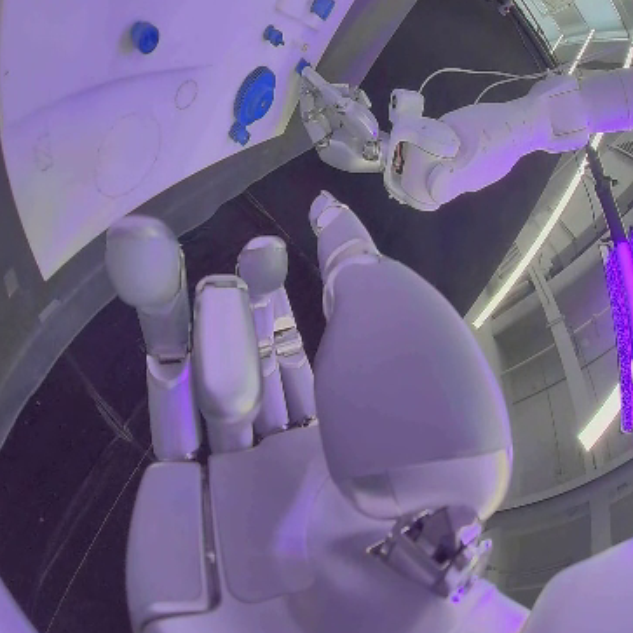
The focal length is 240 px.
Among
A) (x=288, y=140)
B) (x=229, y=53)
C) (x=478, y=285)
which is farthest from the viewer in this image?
(x=478, y=285)

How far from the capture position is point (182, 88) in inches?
5.24

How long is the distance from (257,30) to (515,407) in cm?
283.3

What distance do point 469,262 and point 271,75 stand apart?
3.794ft

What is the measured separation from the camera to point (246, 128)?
0.262 meters

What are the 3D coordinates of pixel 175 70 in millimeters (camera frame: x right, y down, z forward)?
(-107, -139, 115)

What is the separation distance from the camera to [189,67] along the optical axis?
11.3cm

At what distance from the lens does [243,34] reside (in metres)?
0.138

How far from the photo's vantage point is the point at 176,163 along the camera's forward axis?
0.626 ft

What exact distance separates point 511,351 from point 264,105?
2.833 m

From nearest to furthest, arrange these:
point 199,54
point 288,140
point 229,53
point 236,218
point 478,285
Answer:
point 199,54, point 229,53, point 288,140, point 236,218, point 478,285

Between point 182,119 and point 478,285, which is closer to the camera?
point 182,119

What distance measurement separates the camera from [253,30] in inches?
5.68

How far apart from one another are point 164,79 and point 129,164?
6.0 centimetres

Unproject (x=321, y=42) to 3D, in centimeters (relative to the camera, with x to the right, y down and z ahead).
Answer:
(0.3, -31.2, 24.3)

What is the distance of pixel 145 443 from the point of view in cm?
54.6

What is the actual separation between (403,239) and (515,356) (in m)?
2.072

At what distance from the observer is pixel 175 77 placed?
120 millimetres

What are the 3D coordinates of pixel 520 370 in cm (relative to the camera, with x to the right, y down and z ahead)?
(211.3, 51.6, 188.1)

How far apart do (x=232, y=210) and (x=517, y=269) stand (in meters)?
2.268

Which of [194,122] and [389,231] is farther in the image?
[389,231]

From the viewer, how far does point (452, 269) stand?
1032 mm
